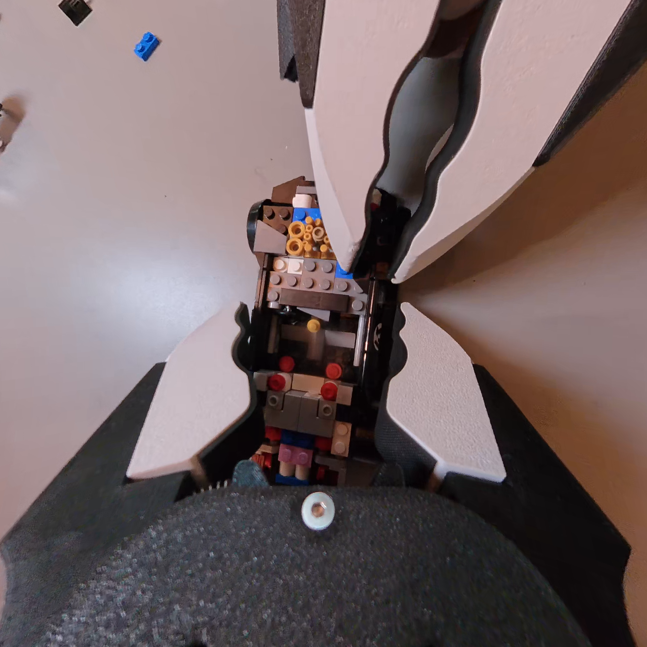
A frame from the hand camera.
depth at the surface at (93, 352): 7 in
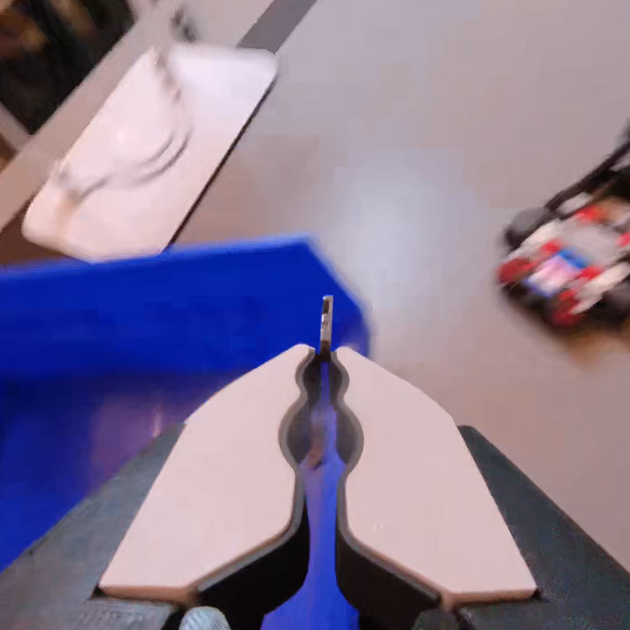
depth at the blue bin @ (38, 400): 13 in
